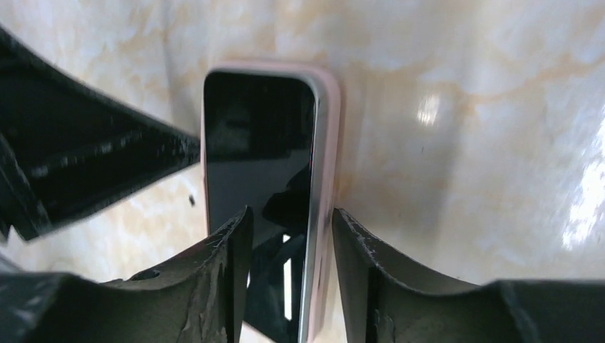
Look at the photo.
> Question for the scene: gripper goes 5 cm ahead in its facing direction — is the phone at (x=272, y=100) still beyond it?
No
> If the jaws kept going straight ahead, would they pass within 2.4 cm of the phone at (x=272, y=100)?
No
